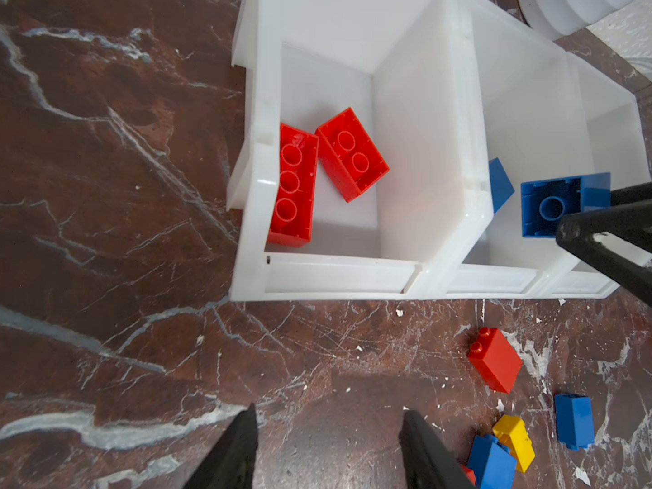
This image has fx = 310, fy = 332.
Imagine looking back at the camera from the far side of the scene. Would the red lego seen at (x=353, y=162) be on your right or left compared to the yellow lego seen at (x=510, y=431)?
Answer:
Right
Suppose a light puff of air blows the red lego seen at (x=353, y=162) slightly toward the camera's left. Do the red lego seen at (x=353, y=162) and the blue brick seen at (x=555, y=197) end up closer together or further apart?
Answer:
Further apart
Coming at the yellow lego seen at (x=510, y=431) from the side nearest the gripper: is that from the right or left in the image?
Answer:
Left
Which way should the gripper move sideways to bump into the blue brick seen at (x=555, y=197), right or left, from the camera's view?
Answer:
Right
